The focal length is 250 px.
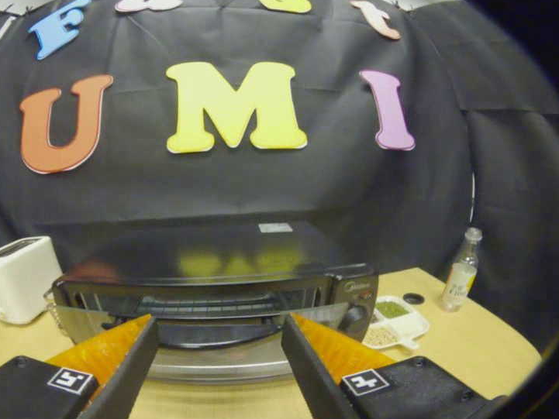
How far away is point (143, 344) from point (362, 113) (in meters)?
0.75

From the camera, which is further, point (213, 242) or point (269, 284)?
point (213, 242)

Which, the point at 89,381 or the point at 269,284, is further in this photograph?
the point at 269,284

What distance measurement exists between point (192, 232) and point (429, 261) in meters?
0.85

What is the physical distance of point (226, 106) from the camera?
57.2 cm

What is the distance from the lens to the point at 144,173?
0.53 m

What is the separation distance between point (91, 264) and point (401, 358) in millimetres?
477

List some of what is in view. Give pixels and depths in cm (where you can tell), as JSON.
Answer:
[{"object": "clear bottle", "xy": [460, 269]}, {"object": "white toaster", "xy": [16, 279], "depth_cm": 23.9}, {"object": "divided white tray", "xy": [398, 322], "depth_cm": 37.4}]

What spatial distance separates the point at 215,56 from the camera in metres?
0.55

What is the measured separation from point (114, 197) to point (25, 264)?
29.2 cm

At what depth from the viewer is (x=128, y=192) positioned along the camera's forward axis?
51.6 cm

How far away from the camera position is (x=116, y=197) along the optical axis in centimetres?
50.6

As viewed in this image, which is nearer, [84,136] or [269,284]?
[269,284]

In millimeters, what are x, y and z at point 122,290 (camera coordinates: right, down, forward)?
(-141, 85, 184)

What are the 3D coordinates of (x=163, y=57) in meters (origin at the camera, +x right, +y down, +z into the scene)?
(-0.281, -0.494, 0.507)

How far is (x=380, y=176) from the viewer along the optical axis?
2.240 ft

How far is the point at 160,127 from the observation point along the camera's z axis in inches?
20.83

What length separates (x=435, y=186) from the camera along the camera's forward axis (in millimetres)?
749
